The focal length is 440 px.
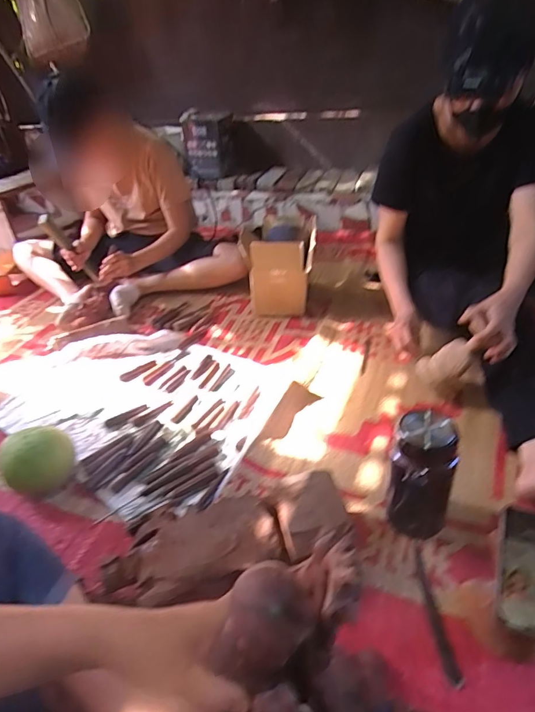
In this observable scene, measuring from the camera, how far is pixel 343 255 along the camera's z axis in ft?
5.45

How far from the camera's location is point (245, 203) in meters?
1.93

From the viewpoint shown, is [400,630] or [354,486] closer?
[400,630]

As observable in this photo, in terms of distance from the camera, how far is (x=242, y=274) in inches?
56.11

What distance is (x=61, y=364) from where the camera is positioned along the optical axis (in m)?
1.18

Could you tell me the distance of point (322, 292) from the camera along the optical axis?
1437 millimetres

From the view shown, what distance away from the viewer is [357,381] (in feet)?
3.42

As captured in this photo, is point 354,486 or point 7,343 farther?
point 7,343

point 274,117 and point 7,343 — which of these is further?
point 274,117

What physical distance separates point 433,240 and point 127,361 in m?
0.89

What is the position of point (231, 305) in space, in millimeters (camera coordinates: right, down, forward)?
(-117, -163, 1410)

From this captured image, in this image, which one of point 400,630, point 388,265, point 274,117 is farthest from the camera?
point 274,117

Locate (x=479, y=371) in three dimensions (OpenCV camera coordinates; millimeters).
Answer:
(485, 36, 993)

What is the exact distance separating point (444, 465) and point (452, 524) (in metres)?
0.18

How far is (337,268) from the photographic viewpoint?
1533 mm

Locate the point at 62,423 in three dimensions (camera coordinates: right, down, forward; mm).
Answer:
(-477, 157, 1011)

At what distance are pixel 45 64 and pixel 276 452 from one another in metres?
2.17

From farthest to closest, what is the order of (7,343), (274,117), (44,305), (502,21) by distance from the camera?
(274,117), (44,305), (7,343), (502,21)

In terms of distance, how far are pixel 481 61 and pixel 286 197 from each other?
3.601 ft

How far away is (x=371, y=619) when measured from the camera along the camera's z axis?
0.62m

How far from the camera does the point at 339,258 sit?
165.1cm

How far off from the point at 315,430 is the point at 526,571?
1.636 ft

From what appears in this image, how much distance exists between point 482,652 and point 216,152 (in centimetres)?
197.8
